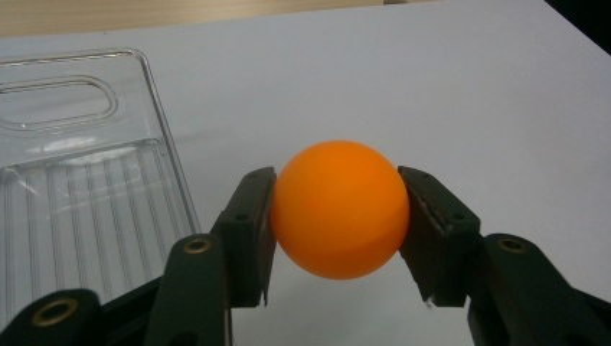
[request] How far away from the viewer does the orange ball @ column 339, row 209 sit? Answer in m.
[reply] About 0.068 m.
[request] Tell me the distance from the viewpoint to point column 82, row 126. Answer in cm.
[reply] Looks like 20.8 cm.
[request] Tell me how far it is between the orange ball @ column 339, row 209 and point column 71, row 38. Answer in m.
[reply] I get 0.287 m.
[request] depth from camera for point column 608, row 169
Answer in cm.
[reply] Estimated at 30.9 cm.
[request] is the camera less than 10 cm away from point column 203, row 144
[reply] no
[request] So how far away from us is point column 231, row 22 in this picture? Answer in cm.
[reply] Somewhere near 29.5 cm.
